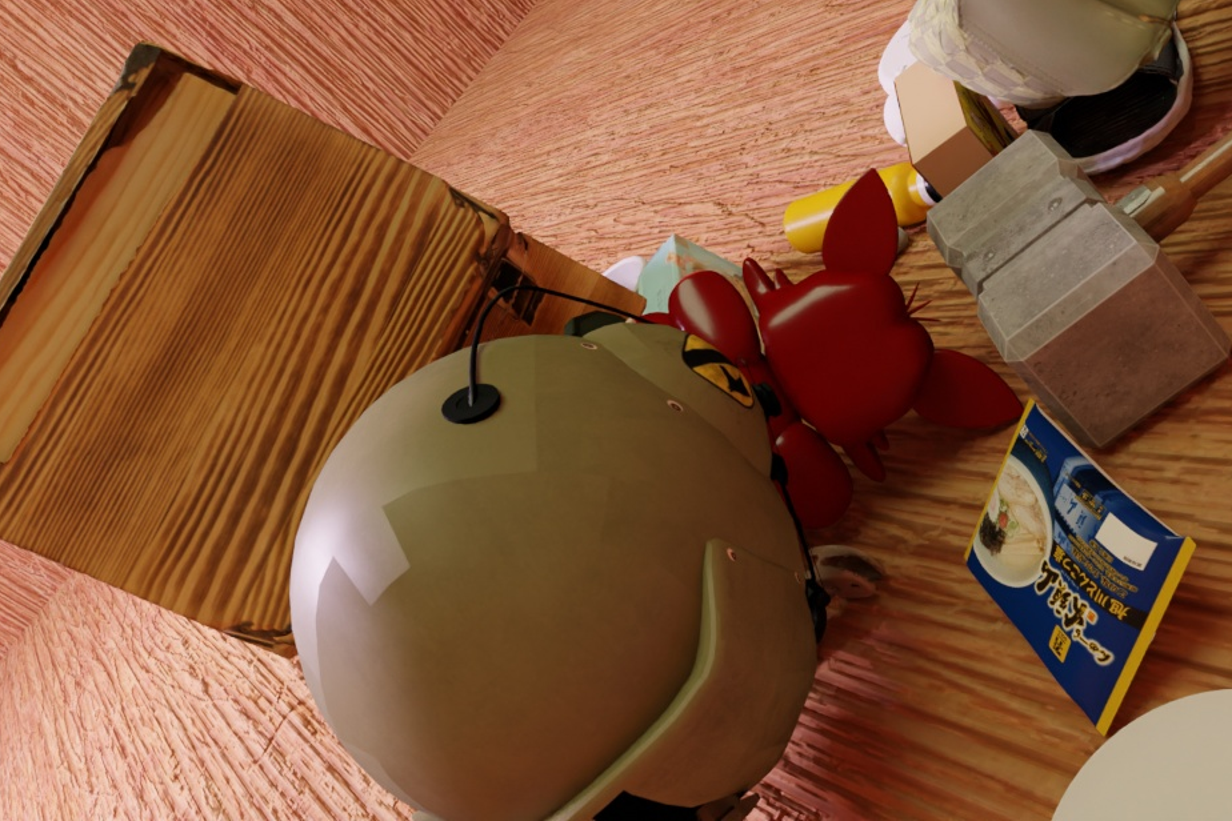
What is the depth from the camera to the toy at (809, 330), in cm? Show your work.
Opposite edges: (687, 273), (839, 517)
Physical span across the line of sight ≈ 16.0 cm
Span in pixels = √((839 − 687)² + (517 − 273)²) = 287 px
Focal length ≈ 1220 px
Depth = focal length × physical span ÷ span in pixels = 1220 × 16.0 ÷ 287 = 68.0 cm
